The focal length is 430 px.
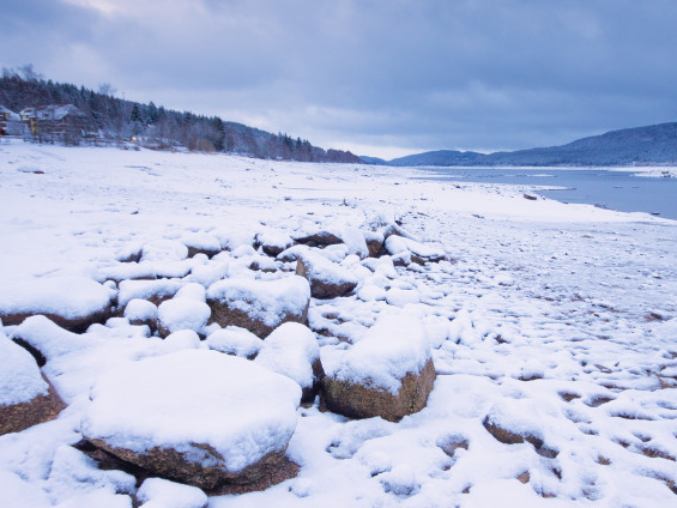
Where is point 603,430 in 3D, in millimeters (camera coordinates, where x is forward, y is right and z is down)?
(3269, 2204, 1466)

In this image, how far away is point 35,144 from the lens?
43.9 metres

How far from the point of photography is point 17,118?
59114mm

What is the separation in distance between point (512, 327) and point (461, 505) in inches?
139

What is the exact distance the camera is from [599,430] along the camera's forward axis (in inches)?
129

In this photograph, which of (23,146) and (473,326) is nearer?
(473,326)

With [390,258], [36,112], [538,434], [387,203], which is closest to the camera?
[538,434]

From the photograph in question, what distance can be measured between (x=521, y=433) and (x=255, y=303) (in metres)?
2.96

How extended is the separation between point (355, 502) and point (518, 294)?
5800 millimetres

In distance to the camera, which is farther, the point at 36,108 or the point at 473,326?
the point at 36,108

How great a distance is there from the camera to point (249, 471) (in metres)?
2.64

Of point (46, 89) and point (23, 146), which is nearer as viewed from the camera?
point (23, 146)

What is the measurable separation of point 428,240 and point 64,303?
946 centimetres

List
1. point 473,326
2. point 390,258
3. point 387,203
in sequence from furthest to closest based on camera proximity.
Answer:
point 387,203
point 390,258
point 473,326

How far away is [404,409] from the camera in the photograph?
3504 mm

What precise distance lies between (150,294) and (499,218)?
16.7 metres

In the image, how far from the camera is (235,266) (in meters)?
6.94

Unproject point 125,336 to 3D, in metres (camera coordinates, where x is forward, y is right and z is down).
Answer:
(4.50, -2.07, 0.84)

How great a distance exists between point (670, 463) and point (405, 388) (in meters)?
2.03

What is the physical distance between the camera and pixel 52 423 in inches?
124

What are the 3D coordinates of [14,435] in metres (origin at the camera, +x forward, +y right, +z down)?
(3.01, -2.09, 1.21)

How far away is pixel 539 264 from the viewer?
9756mm

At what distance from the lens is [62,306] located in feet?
15.0
